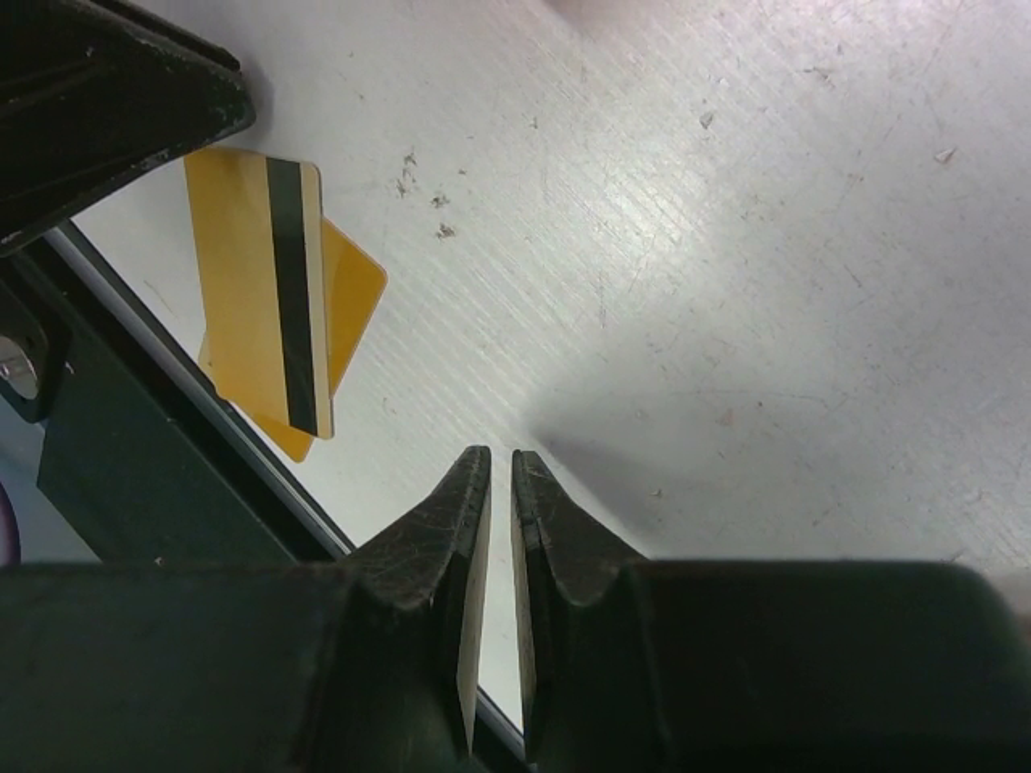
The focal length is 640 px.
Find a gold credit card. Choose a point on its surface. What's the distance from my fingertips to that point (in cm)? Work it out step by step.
Where the fingertips would meet: at (499, 464), depth ≈ 14.9 cm
Gold credit card: at (255, 205), depth ≈ 18.4 cm
Forward = object depth - fingertip depth = 18.4 - 14.9 = 3.5 cm
Right of the fingertips ≈ -7.2 cm
Down from the fingertips ≈ -7.1 cm
Total distance = √(forward² + right² + down²) = √(3.5² + (-7.2)² + (-7.1)²) = 10.7 cm
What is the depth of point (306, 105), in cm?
16.2
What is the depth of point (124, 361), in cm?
24.9
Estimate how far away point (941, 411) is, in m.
0.118
